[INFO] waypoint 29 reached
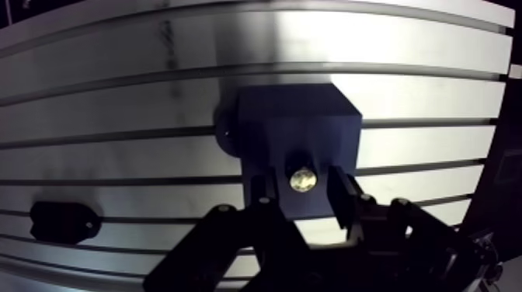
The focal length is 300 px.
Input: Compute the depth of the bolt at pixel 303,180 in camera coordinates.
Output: 17.9 cm
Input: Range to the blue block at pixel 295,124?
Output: 17.0 cm
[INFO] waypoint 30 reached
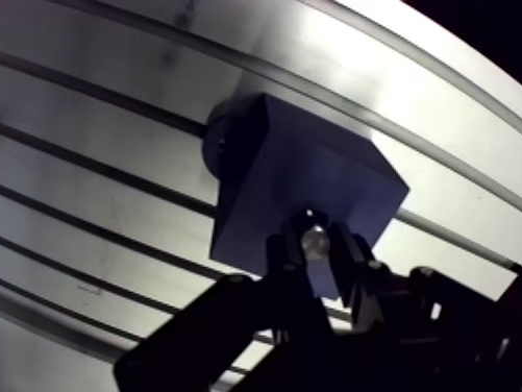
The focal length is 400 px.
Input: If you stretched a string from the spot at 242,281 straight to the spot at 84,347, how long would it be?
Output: 27.3 cm
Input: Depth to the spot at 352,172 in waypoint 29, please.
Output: 18.5 cm
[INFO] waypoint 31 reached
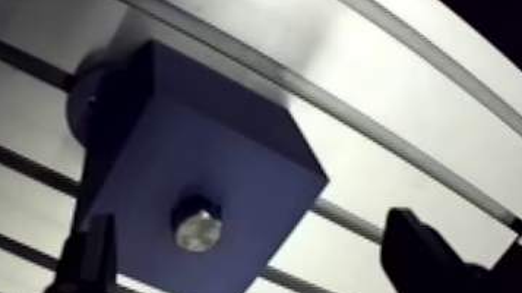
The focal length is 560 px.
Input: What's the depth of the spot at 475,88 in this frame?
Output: 29.6 cm
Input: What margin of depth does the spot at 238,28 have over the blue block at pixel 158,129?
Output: 6.1 cm
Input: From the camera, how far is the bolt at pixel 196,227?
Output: 20.1 cm
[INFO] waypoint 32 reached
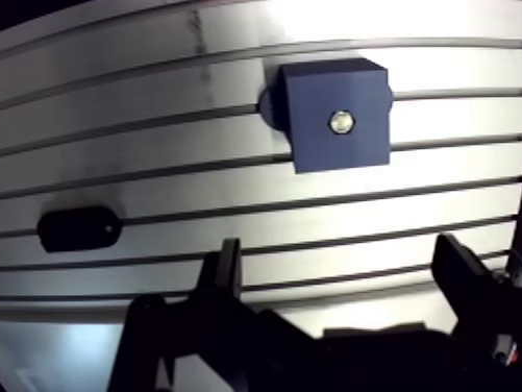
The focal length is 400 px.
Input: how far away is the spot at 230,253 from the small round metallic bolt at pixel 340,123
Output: 16.7 cm
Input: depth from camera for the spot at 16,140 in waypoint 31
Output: 25.4 cm
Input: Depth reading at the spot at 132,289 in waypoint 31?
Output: 30.9 cm
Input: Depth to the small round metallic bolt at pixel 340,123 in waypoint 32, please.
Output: 28.3 cm
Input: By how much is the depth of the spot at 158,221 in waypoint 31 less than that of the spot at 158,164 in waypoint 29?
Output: 6.0 cm
